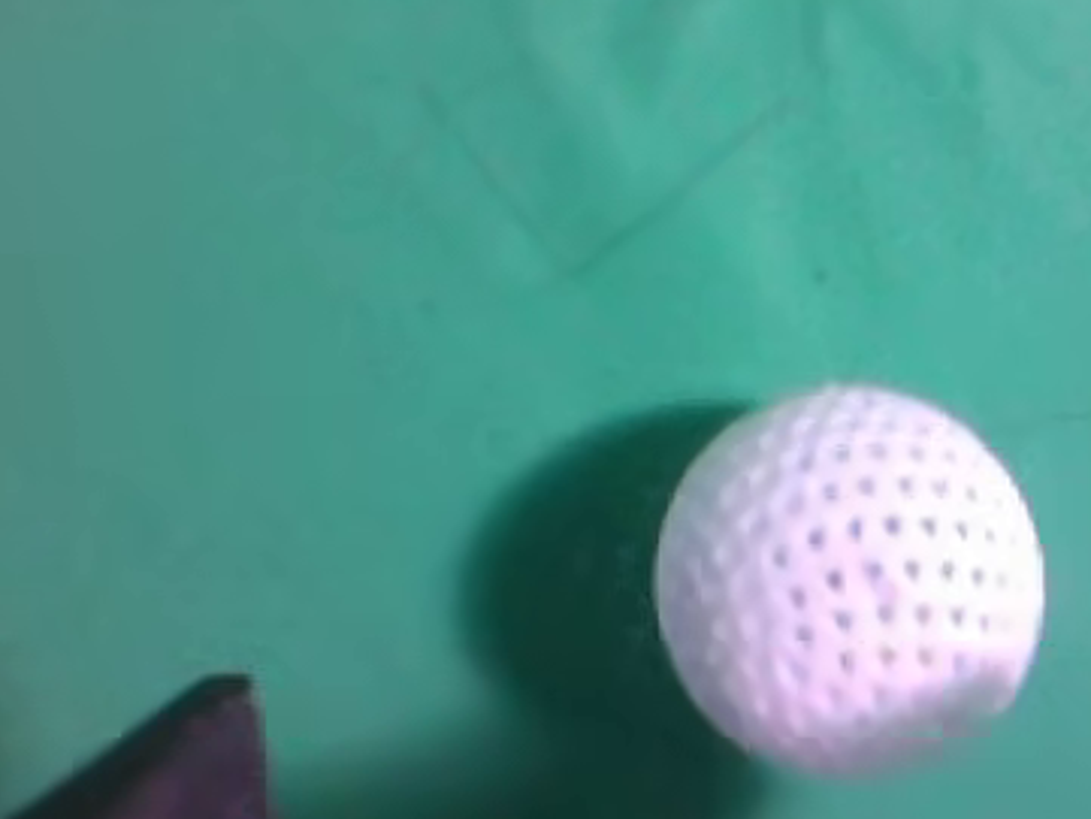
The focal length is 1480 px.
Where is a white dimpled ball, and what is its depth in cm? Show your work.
Pixel: (847, 557)
Edges: (671, 652), (1025, 510)
Size in pixels = sqrt((1025 - 671)**2 + (652 - 510)**2) = 381 px
Real size ~ 4.0 cm
Distance from the camera = focal length * real size / size in pixels = 1480 * 4.0 / 381 = 15.5 cm
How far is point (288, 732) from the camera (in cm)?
18.5
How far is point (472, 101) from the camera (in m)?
0.18
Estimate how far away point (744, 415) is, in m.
0.18
